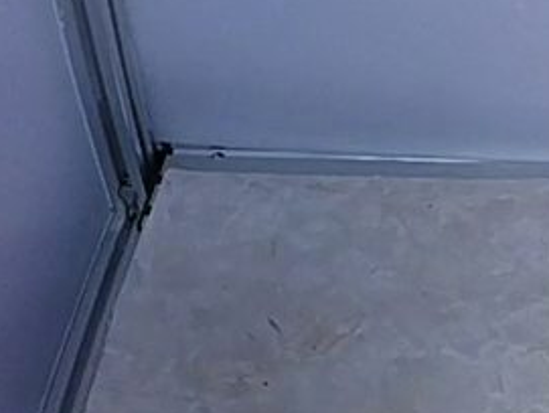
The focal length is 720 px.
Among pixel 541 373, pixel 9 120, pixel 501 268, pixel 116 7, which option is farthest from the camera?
pixel 116 7

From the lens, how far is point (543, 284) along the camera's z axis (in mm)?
367

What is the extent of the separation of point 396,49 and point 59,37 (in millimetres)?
199

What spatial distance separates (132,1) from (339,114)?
150 mm

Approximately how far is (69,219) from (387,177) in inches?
7.79

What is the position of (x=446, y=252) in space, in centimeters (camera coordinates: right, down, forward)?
(9.5, 2.6, 39.3)

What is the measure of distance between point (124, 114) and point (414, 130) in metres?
0.19

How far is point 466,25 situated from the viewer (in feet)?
1.29

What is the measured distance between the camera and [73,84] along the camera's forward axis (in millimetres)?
414

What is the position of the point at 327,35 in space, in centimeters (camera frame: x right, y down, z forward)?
(3.0, -10.1, 41.7)

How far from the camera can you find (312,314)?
0.37 meters

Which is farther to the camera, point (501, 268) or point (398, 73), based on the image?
point (398, 73)

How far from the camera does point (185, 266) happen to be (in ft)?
1.33

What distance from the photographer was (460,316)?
14.15 inches

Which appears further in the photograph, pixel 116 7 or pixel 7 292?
pixel 116 7

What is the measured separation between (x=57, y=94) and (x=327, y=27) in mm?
163

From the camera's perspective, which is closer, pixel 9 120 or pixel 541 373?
pixel 541 373

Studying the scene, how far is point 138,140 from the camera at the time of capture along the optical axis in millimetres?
475

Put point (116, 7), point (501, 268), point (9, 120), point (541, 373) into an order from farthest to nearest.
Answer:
point (116, 7), point (501, 268), point (9, 120), point (541, 373)

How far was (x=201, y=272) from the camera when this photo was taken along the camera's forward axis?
0.40m

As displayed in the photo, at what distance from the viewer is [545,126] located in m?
0.44

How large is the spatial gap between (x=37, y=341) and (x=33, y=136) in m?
0.11

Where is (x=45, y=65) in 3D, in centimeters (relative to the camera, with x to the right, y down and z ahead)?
(-13.0, -7.5, 38.5)
